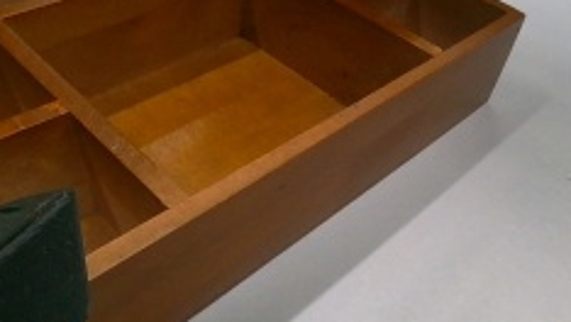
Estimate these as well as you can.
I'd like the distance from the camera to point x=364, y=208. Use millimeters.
221 millimeters.
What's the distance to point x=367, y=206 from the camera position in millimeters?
222 millimeters.
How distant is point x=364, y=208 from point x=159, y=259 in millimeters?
102 millimeters.
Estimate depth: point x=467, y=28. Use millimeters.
268 millimeters.
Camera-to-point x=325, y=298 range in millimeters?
187 millimeters.
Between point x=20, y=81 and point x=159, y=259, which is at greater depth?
Point x=20, y=81.
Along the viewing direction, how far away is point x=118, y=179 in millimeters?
169 millimeters.
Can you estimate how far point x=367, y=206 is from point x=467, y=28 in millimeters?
113 millimeters.
